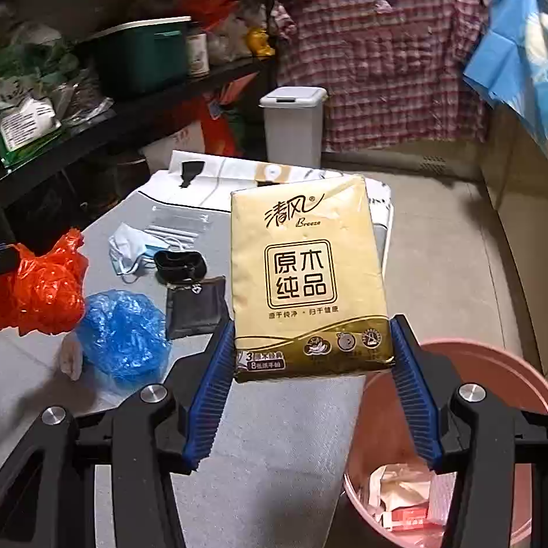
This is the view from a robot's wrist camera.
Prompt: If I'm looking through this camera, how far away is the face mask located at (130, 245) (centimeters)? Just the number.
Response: 42.3

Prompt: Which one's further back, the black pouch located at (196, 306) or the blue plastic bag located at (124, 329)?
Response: black pouch

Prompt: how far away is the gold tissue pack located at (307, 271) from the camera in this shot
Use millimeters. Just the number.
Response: 120

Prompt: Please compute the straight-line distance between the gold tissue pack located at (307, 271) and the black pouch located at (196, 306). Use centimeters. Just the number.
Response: 29.2

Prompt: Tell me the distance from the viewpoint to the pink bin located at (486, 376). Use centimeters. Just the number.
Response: 36.9

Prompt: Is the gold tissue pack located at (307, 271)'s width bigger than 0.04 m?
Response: yes

